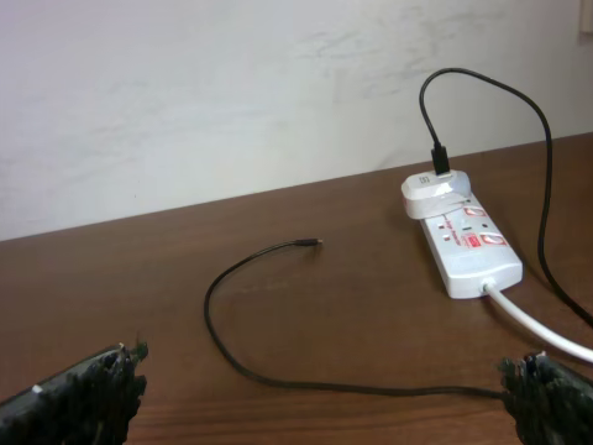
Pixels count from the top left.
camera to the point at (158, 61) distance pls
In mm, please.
574 mm

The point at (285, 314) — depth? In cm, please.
38.6 cm

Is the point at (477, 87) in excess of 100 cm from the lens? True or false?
false

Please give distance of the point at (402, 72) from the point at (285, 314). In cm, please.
37.6 cm

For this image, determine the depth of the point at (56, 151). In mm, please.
654 mm

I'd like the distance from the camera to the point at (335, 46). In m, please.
0.543 m

